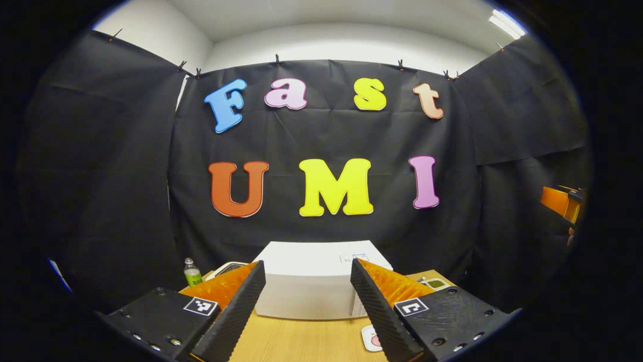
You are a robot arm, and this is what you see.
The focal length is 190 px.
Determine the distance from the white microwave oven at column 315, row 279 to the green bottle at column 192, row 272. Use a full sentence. The distance of the white microwave oven at column 315, row 279 from the green bottle at column 192, row 272 is about 42.0 cm.
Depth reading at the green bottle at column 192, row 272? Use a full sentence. Relative to the camera, the green bottle at column 192, row 272 sits at a depth of 44.9 cm.
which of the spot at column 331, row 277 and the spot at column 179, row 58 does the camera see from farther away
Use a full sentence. Between the spot at column 331, row 277 and the spot at column 179, row 58, the one lying at greater depth is the spot at column 179, row 58.
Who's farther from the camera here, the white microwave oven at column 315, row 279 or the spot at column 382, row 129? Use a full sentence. Of the white microwave oven at column 315, row 279 and the spot at column 382, row 129, the one with the larger depth is the spot at column 382, row 129.
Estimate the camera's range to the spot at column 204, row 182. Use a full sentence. Seen from the camera, the spot at column 204, row 182 lies at a depth of 81.0 cm.
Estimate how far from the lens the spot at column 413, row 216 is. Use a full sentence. The spot at column 413, row 216 is at a depth of 81.7 cm.
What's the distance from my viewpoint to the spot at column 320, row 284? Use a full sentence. The estimated depth of the spot at column 320, row 284 from the camera is 41.3 cm.
